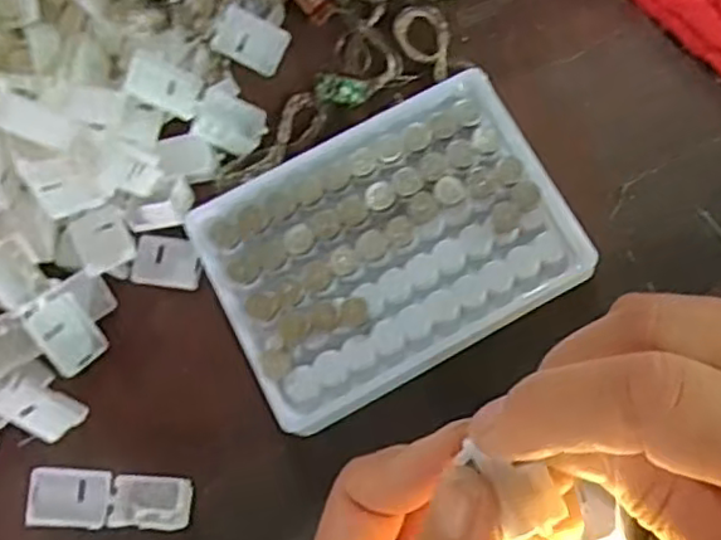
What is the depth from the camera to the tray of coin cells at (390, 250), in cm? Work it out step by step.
Edge pixels: (231, 328), (543, 166)
True size across the view ≈ 13.7 cm
Size in pixels = √((543 − 231)² + (328 − 166)²) = 352 px
Focal length ≈ 770 px
Distance = focal length × true size ÷ size in pixels = 770 × 13.7 ÷ 352 = 30.0 cm
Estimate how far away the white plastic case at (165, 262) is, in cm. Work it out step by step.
Edge pixels: (132, 263), (201, 272)
True size across the view ≈ 2.8 cm
Size in pixels = √((201 − 132)² + (272 − 263)²) = 70 px
Distance = focal length × true size ÷ size in pixels = 770 × 2.8 ÷ 70 = 30.8 cm
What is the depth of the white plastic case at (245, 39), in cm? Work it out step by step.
Edge pixels: (215, 21), (283, 58)
True size across the view ≈ 3.2 cm
Size in pixels = √((283 − 215)² + (58 − 21)²) = 77 px
Distance = focal length × true size ÷ size in pixels = 770 × 3.2 ÷ 77 = 32.0 cm
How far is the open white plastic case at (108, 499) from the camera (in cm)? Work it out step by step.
Edge pixels: (27, 496), (191, 504)
True size across the view ≈ 6.1 cm
Size in pixels = √((191 − 27)² + (504 − 496)²) = 164 px
Distance = focal length × true size ÷ size in pixels = 770 × 6.1 ÷ 164 = 28.6 cm
